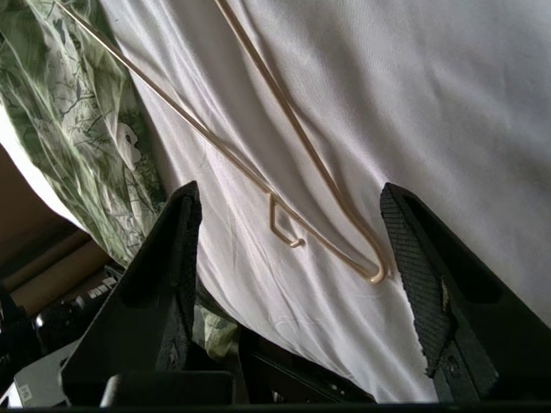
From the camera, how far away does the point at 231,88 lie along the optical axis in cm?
18.3

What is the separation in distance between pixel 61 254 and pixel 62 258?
14mm

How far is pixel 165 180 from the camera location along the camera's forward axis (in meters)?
0.31

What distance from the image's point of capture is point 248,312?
34.7 centimetres

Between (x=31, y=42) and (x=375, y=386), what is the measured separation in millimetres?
402

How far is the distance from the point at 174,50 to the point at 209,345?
0.38m

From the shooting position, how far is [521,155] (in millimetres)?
112

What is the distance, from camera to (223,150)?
8.43 inches

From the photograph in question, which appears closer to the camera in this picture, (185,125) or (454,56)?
(454,56)

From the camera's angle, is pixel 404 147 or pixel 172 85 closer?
pixel 404 147

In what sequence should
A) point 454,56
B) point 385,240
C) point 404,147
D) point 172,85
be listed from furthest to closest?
point 172,85 > point 385,240 > point 404,147 > point 454,56

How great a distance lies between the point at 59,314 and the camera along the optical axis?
0.78m

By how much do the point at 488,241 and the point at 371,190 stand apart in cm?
4.7

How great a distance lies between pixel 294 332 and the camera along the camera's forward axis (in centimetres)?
29.0

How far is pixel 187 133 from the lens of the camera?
245mm

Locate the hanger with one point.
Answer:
[309,146]

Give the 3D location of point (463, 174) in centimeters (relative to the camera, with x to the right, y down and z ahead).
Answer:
(6.3, -1.1, 12.7)

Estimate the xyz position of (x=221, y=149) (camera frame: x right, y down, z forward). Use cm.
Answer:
(-3.1, -3.3, 21.4)
